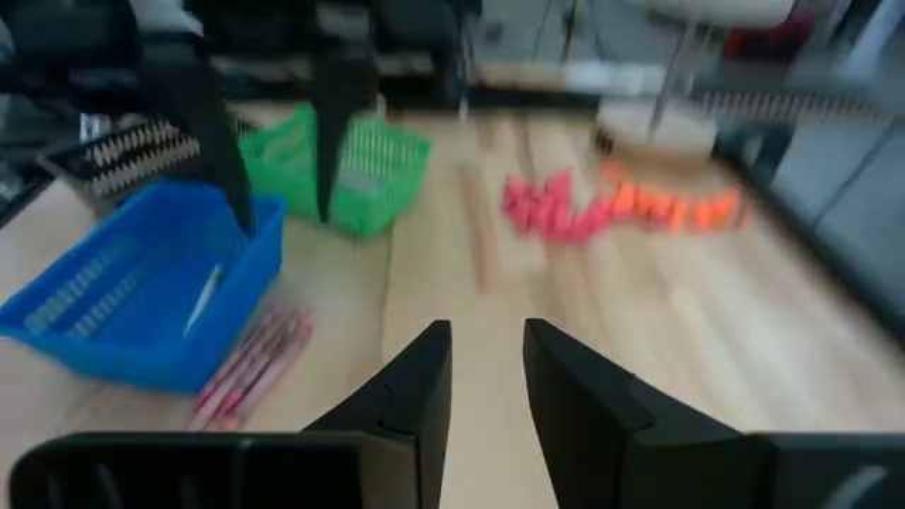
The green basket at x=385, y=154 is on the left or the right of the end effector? Easy: left.
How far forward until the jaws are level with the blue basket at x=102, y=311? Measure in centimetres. Roughly 18.3 centimetres.
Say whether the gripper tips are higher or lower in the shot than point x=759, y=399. The gripper tips are higher in the shot.
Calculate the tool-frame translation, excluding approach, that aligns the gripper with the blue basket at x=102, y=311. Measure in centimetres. Go 25.0 centimetres left and 8.9 centimetres down.
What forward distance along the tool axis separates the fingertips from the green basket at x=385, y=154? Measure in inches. 14.5 inches in the pointing direction.
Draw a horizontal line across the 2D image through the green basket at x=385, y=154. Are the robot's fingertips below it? Yes.
